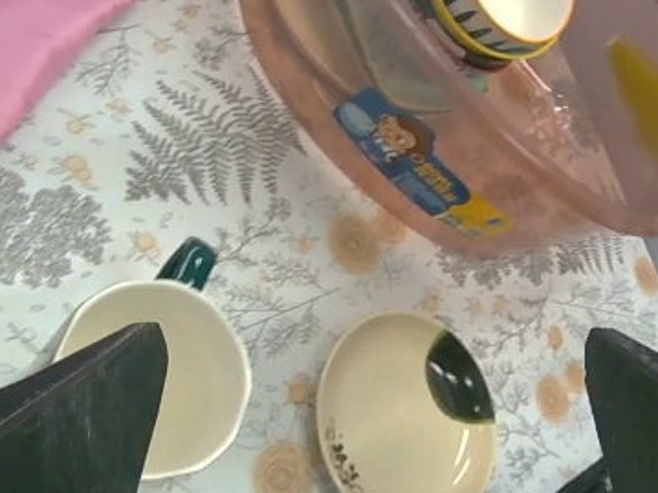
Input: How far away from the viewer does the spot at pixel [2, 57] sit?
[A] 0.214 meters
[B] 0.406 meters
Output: B
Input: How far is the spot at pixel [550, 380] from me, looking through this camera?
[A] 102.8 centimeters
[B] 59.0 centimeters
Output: B
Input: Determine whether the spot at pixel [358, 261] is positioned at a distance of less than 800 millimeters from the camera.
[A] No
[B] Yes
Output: B
